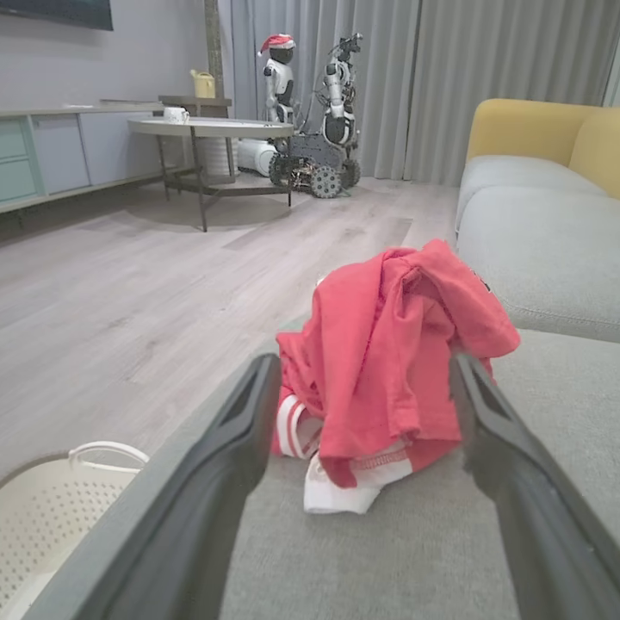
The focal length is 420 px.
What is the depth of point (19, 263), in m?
1.51
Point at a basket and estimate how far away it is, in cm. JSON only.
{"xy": [17, 537], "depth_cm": 55.0}
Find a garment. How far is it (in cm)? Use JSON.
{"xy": [383, 362], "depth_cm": 23.5}
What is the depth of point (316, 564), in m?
0.23
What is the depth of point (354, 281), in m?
0.26
